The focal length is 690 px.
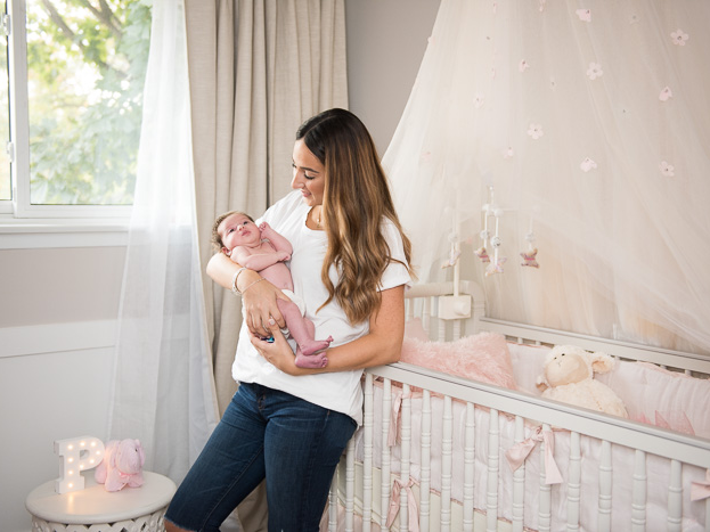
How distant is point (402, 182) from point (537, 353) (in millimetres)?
761

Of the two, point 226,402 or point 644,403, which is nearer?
point 644,403

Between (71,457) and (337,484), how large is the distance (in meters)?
0.79

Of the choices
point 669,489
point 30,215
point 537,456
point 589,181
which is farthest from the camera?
point 30,215

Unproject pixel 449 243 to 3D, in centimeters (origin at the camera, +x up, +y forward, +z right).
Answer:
(8, 240, 33)

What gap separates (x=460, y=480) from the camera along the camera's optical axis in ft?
5.76

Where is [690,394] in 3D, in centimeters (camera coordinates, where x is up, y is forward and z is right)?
(-37, 197, 96)

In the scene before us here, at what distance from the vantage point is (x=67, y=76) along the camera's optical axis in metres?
2.46

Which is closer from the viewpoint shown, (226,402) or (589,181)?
(589,181)

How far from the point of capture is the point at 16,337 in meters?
2.29

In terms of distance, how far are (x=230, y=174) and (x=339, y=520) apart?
1.36 metres

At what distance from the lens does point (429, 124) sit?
2.20 metres

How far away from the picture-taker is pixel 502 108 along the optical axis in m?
2.04

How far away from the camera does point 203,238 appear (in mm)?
2612

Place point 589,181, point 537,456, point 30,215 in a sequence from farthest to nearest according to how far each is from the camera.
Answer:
point 30,215, point 589,181, point 537,456

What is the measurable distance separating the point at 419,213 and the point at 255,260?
2.31 feet

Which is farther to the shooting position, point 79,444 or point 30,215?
point 30,215

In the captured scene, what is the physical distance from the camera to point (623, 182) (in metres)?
1.76

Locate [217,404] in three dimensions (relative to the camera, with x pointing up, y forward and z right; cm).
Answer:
(-53, 260, -52)

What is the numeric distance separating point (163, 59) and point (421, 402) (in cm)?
157

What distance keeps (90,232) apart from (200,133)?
1.78 ft

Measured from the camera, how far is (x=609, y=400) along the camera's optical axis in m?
2.03

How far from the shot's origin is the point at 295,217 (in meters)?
2.02
